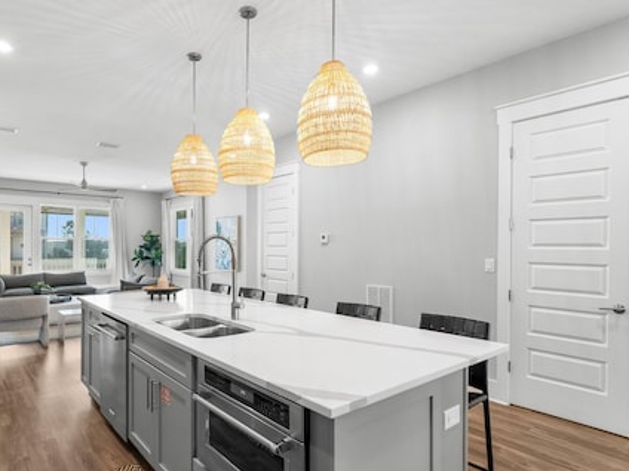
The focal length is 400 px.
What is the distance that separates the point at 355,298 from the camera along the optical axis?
456 centimetres

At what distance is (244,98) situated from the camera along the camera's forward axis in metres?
4.23

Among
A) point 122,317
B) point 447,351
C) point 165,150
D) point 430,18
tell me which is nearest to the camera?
point 447,351

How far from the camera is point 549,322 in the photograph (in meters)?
3.34

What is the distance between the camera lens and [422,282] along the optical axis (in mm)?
4007

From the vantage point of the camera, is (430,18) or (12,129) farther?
(12,129)

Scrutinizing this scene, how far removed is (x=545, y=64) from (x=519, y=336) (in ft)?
7.03

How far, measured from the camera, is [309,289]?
5096 millimetres

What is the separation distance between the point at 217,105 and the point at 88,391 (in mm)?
3177

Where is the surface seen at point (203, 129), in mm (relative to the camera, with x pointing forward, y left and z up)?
(5205, 1498, 1406)

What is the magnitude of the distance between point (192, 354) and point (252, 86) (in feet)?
9.82

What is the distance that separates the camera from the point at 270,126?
526cm

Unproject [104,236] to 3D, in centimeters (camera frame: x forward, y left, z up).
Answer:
(959, 540, -2)

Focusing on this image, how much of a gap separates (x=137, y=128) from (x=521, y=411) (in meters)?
5.14

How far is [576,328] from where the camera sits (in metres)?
3.23

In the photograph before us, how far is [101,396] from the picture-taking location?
2.79 meters

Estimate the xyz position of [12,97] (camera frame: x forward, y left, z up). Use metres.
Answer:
(3.78, 3.13, 1.44)

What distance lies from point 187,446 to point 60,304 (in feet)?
17.4

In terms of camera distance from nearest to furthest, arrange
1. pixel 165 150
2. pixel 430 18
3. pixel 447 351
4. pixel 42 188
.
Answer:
1. pixel 447 351
2. pixel 430 18
3. pixel 165 150
4. pixel 42 188

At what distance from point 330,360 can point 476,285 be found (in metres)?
2.46

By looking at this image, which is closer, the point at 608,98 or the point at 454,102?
the point at 608,98

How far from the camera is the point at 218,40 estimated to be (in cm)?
301

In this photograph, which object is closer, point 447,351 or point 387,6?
point 447,351
